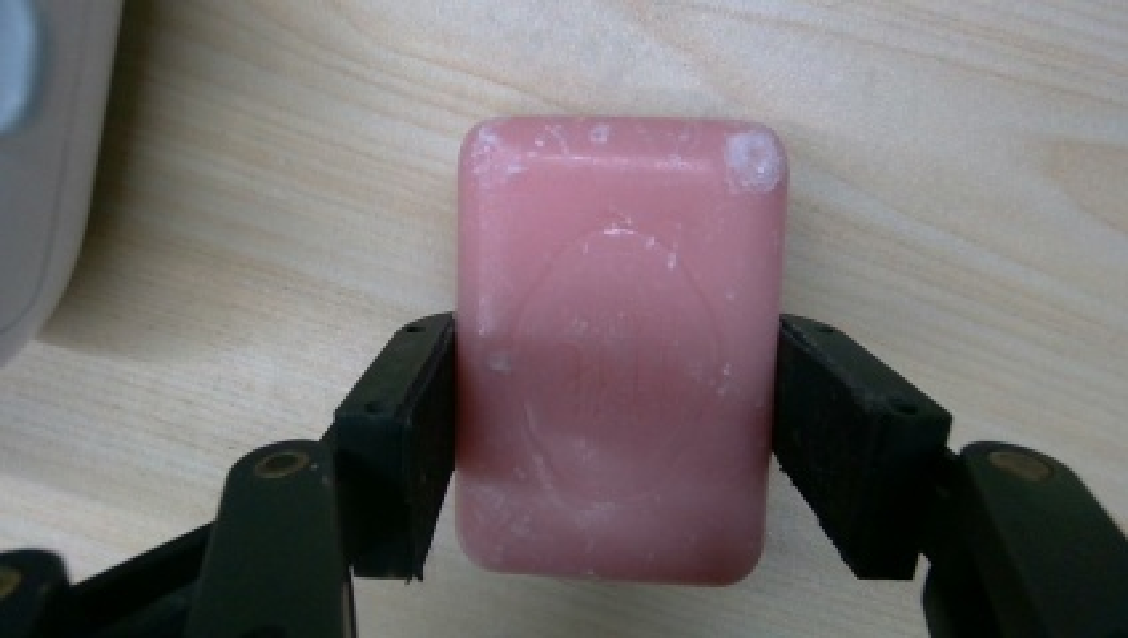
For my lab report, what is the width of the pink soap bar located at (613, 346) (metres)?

about 0.045 m

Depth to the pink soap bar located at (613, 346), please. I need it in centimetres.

about 8.0 cm

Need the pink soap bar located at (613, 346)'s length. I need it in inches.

about 2.6 in

